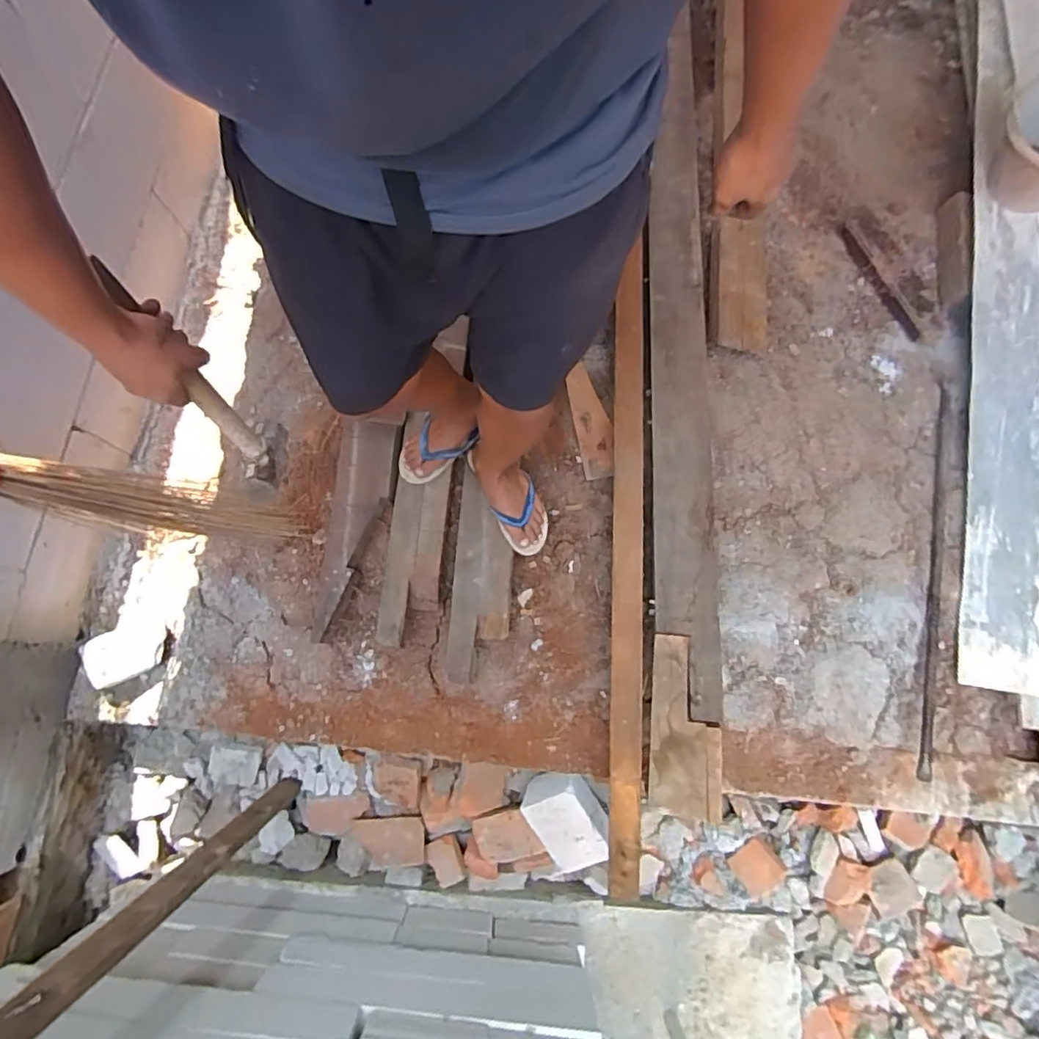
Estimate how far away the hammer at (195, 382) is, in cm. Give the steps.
Opposite edges: (93, 256), (273, 487)
Real span across the line of sight ≈ 32.0 cm
Span in pixels = sqrt((273 - 93)^2 + (487 - 256)^2) = 293 px
Focal length ≈ 560 px
Depth = focal length * real span / span in pixels = 560 * 32.0 / 293 = 61.2 cm
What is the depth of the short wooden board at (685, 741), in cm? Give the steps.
Opposite edges: (685, 637), (685, 820)
Real span across the line of sight ≈ 33.7 cm
Span in pixels = 820 - 637 = 183 px
Depth = focal length * real span / span in pixels = 560 * 33.7 / 183 = 103.1 cm
